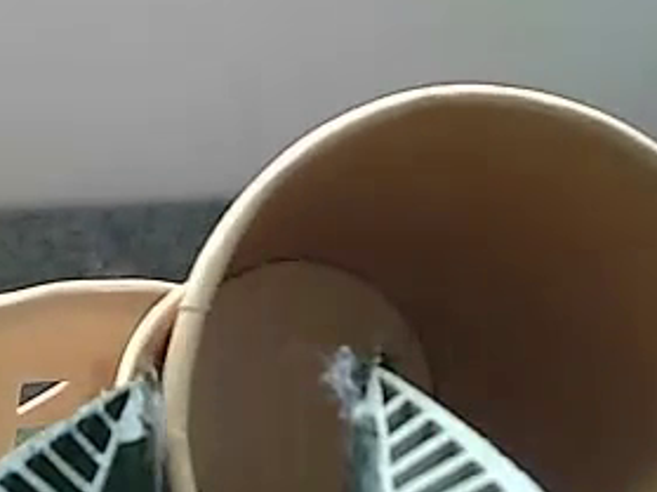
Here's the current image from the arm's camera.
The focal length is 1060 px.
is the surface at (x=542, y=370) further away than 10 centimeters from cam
yes
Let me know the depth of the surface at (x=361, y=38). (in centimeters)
approximately 43.3 centimeters
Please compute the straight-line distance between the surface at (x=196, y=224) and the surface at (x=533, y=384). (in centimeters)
approximately 28.5 centimeters
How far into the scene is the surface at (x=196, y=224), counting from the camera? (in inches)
approximately 18.2 inches
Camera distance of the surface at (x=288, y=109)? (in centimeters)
approximately 44.6 centimeters
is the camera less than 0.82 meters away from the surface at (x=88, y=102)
yes
